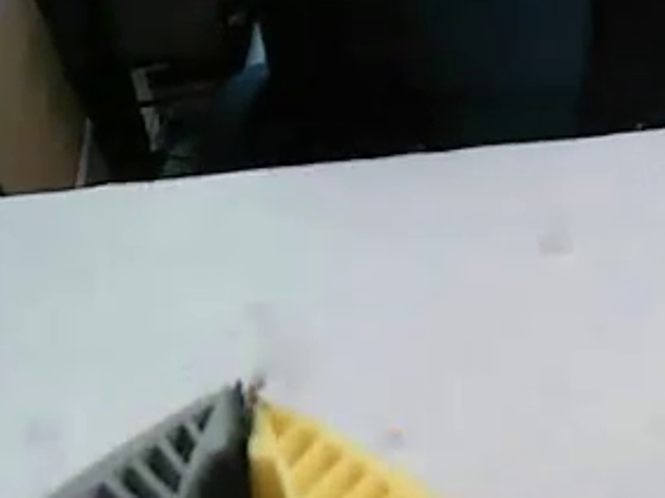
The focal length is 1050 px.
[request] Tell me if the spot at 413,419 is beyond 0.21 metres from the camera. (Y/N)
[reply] Y
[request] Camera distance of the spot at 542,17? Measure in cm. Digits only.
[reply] 67.8
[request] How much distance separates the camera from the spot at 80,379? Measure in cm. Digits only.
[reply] 44.9
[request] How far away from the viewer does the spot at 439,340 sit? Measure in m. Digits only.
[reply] 0.446
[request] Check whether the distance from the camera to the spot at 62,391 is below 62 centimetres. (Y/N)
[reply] Y
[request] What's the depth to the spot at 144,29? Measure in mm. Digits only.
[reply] 2108
